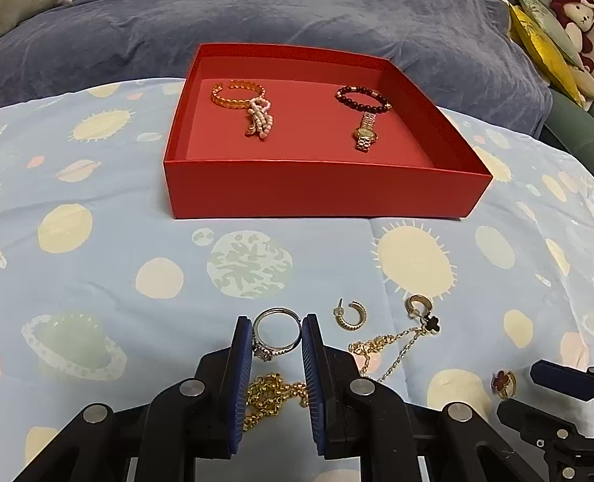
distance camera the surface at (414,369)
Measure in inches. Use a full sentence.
In this image, the depth of the surface at (414,369) is roughly 6.6 inches.

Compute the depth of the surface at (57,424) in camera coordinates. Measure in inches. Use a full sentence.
From the viewpoint of this photo, the surface at (57,424) is 4.3 inches away.

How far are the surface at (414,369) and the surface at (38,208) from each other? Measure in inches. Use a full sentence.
The real-world distance between the surface at (414,369) and the surface at (38,208) is approximately 11.3 inches.

